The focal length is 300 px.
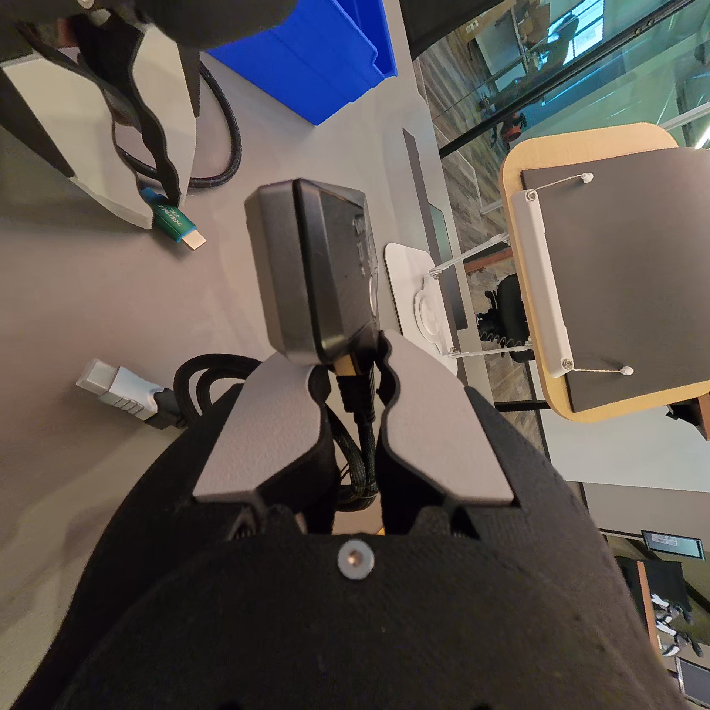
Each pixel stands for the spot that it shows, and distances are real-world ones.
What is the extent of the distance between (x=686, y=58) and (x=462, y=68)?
2.616 meters

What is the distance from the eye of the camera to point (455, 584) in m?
0.047

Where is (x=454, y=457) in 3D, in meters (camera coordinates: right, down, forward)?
(0.024, 0.024, 0.071)

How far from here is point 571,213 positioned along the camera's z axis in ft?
1.145

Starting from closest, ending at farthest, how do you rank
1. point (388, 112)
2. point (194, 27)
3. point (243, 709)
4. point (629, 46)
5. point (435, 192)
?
1. point (243, 709)
2. point (194, 27)
3. point (388, 112)
4. point (435, 192)
5. point (629, 46)

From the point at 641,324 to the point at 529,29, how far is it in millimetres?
6350

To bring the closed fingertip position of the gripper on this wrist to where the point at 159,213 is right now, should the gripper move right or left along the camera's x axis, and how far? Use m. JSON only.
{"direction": "left", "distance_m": 0.123}

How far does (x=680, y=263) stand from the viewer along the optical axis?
364 mm

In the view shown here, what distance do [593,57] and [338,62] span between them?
1733 mm

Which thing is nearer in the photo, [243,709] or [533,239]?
[243,709]

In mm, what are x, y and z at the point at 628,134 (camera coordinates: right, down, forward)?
(333, -269, 363)

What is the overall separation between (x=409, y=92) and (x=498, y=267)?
3756 millimetres

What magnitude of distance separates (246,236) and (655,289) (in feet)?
1.523

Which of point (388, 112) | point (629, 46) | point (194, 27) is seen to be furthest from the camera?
point (629, 46)

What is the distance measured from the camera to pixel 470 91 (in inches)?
172.30

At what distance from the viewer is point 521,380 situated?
13.191 feet

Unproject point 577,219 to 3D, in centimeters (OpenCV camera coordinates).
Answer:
(26.1, -15.9, 34.9)

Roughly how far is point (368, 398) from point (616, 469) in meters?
5.202

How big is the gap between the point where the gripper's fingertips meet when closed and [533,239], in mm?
295

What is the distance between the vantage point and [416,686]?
38mm

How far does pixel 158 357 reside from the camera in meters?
0.184

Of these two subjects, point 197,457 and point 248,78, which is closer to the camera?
point 197,457

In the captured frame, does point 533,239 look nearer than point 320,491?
No

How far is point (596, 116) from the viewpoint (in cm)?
422.9

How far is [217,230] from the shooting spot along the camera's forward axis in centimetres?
23.0

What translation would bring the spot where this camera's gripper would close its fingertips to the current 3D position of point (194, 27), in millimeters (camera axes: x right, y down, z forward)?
(-36, -62, -78)

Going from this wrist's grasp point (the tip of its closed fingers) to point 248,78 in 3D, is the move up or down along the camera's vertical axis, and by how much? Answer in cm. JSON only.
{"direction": "up", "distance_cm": 24.6}
